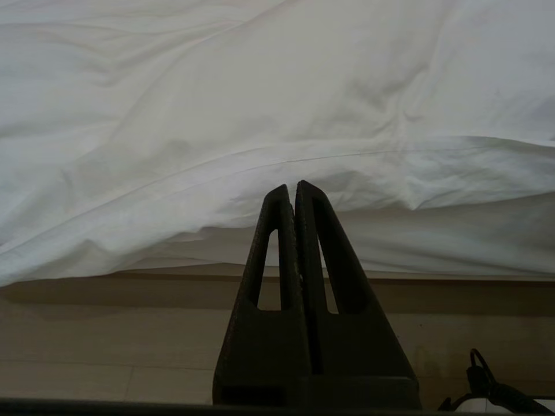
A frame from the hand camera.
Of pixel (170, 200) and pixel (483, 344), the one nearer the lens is pixel (170, 200).
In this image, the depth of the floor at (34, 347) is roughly 0.849 m.
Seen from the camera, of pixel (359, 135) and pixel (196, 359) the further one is pixel (196, 359).
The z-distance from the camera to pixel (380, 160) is 0.310 m.
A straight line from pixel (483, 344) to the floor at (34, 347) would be 1.008 m long.
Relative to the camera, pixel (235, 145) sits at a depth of 0.277 m.
